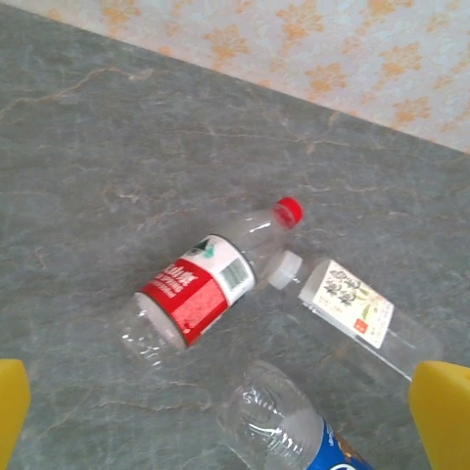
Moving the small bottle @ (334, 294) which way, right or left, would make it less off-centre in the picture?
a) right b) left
b
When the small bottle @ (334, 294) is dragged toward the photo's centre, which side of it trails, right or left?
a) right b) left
a
